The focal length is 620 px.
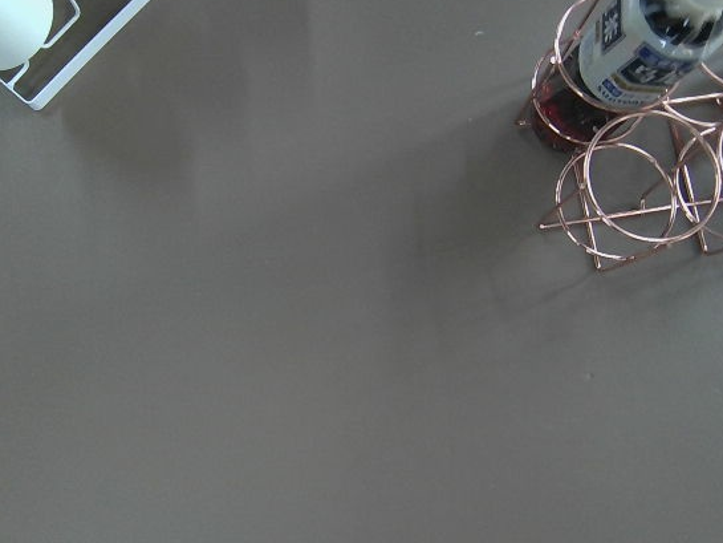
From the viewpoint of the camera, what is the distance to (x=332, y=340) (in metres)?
0.464

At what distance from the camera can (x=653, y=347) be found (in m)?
0.459

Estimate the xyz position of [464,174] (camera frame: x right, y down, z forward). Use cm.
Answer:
(8.1, -7.5, 48.2)

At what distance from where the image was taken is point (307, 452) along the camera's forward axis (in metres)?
0.452

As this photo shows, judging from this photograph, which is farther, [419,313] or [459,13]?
[459,13]

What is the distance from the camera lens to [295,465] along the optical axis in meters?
0.451

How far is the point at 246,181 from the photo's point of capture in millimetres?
484

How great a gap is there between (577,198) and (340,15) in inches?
9.40

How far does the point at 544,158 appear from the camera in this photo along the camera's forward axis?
0.483 m

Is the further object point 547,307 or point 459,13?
point 459,13

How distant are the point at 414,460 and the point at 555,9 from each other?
1.220 feet

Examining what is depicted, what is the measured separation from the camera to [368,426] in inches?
17.87

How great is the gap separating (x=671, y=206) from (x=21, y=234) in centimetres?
50.1

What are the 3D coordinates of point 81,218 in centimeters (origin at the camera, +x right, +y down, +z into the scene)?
(-21.6, -4.1, 48.2)

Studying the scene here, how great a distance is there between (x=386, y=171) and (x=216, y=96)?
0.148 metres

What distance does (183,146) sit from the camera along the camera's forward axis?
48.9 cm

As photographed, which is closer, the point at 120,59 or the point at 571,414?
the point at 571,414

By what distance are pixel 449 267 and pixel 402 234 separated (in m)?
0.044

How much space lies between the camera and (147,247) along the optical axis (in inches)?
18.80

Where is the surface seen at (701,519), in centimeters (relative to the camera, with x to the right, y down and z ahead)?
(24.8, 18.1, 43.9)

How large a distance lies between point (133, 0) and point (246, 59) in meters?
0.105
